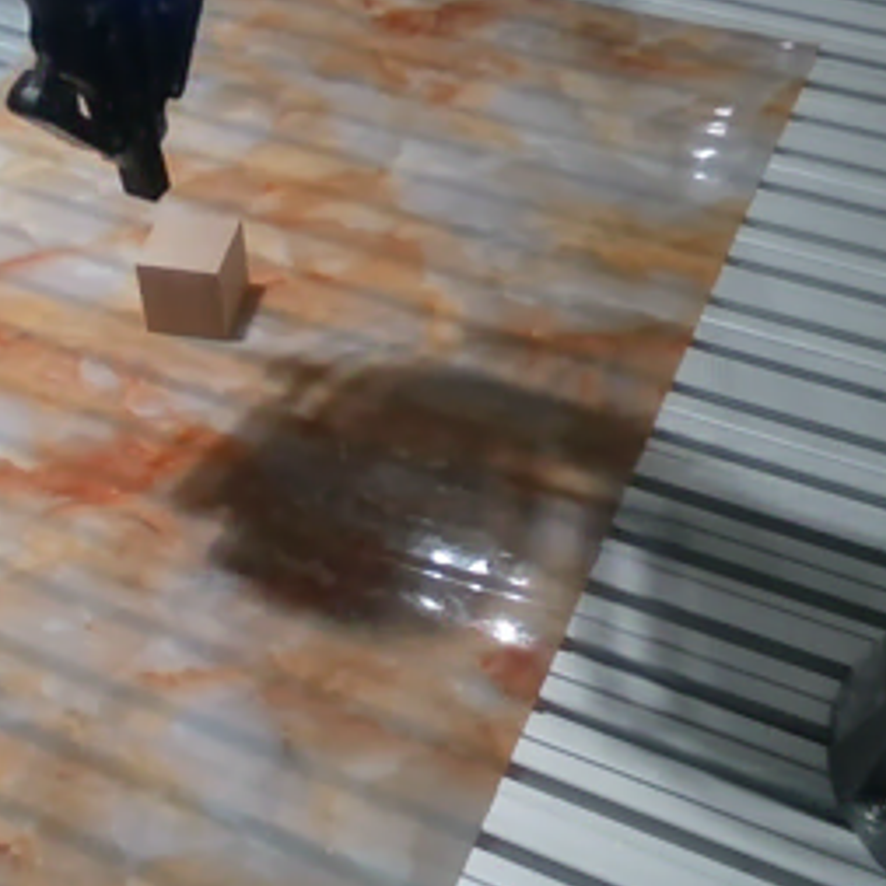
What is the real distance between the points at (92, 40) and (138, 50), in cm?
3.5
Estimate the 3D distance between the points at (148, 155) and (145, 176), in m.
0.01
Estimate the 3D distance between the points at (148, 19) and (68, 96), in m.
0.06
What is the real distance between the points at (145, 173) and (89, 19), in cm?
9.3
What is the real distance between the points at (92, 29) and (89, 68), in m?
0.02
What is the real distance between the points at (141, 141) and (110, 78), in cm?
4.6
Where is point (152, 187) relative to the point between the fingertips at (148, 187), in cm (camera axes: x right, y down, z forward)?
0.4, 0.3, -1.6
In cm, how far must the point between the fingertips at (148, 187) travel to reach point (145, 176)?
2.1
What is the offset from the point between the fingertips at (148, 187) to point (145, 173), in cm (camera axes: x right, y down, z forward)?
0.1, -0.3, -2.3
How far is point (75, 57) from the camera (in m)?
0.75
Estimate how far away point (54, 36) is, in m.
0.74
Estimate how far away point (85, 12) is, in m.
0.74
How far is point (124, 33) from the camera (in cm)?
75.6
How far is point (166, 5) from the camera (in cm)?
79.9
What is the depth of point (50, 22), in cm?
73.4
